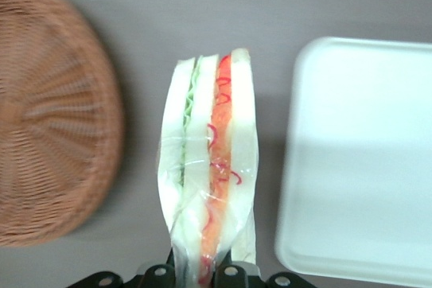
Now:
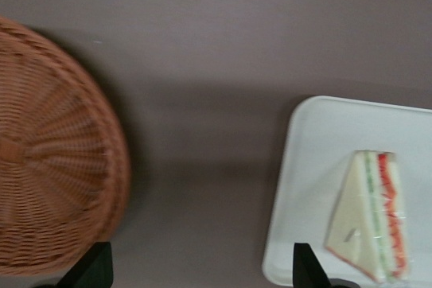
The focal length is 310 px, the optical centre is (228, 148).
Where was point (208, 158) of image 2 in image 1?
hidden
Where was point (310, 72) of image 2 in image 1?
[318, 15]
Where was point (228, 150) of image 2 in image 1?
hidden
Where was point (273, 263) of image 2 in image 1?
[289, 246]
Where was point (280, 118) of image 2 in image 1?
[287, 70]
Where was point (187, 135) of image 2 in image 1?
hidden
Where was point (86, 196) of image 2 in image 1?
[82, 163]
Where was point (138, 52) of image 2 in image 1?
[135, 6]
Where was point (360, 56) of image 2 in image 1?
out of view
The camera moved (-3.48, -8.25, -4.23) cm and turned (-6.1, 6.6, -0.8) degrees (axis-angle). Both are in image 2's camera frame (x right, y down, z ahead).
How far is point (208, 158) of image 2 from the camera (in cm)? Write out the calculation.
Same point in image 1: hidden, so can't triangulate
Estimated depth ≈ 38.2 cm
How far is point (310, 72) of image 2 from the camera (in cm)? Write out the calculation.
Same point in image 1: (318, 15)
Lens distortion: small
Without the rotation = (318, 15) rotated by (6.1, -6.6, 0.8) degrees = (286, -21)
Parallax in y = -21 - 72 = -93 px
Pixels from centre = -21 - 148 = -169 px
Depth = (focal length * move down - pixels from centre * move ahead) / parallax = (310 * (-8.25) - (-169) * (-4.23)) / (-93) = (-2557.5 - 714.87) / (-93) = -3272.37 / (-93) = 35.2 cm
